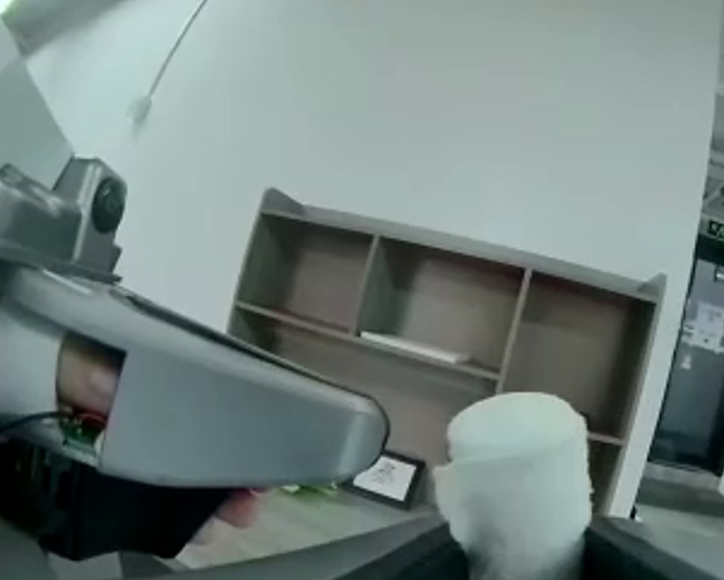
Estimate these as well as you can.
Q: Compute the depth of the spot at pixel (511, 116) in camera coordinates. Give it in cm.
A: Its depth is about 80.9 cm.
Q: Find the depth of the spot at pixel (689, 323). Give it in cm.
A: Close to 249.1 cm.
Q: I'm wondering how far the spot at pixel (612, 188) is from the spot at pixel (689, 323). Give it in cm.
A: Somewhere around 314.4 cm.
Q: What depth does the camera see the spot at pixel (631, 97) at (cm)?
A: It's 68.4 cm away.
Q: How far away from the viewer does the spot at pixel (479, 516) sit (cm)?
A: Its depth is about 7.5 cm.
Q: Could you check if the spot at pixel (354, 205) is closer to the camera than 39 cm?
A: no
